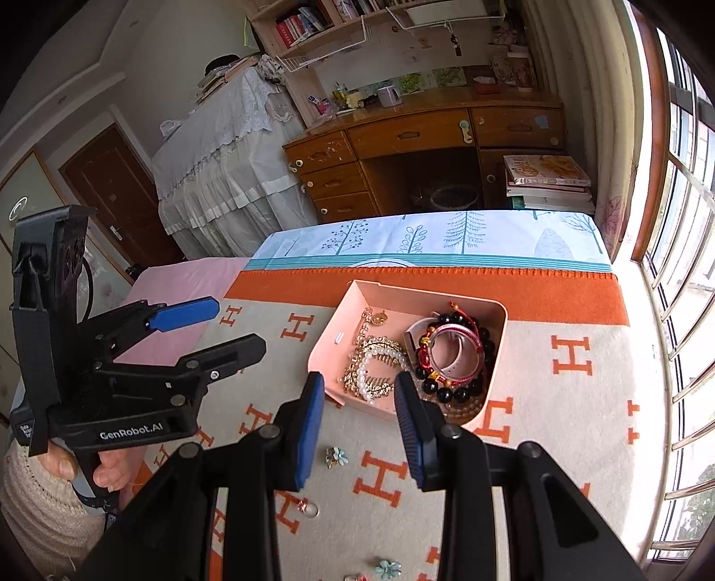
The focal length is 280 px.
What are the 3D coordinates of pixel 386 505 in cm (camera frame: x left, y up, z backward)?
(-2.5, -17.7, -19.7)

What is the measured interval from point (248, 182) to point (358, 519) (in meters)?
1.448

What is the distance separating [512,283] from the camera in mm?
291

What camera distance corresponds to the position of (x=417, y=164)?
1.271 m

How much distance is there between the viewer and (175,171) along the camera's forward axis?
4.895ft

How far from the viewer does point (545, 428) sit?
0.184 metres

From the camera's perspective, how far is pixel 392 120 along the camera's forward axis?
0.836m

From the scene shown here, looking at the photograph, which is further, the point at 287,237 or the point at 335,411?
the point at 287,237

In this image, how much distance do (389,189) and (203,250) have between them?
1573 mm

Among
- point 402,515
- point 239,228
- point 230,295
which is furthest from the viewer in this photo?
point 239,228

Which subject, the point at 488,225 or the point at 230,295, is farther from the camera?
the point at 230,295

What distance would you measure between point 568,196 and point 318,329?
2.404 feet

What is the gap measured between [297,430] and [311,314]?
314 mm

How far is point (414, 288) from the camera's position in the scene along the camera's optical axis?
13.59 inches

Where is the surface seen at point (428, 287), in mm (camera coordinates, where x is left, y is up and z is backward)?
(-88, 26, -336)

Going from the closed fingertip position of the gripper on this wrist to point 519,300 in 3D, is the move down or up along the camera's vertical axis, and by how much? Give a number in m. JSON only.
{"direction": "up", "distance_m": 0.045}

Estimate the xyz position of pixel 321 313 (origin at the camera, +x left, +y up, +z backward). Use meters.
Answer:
(0.051, -0.007, -0.381)

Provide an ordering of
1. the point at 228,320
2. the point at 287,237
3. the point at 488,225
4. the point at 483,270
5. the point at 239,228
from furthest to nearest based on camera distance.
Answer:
1. the point at 239,228
2. the point at 287,237
3. the point at 228,320
4. the point at 488,225
5. the point at 483,270

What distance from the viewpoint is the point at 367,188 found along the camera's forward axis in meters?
1.143

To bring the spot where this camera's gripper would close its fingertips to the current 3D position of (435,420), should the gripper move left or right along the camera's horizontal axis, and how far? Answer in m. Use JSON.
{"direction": "right", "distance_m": 0.025}

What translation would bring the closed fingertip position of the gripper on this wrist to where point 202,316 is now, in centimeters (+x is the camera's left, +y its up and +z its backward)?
(12.7, 3.0, -6.6)

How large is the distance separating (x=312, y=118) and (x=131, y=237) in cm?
260.1

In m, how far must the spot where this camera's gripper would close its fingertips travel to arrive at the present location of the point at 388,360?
0.165

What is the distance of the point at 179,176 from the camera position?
1485 mm

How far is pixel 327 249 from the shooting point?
482mm

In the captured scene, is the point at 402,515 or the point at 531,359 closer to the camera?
the point at 402,515

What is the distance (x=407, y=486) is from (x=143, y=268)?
10.353 ft
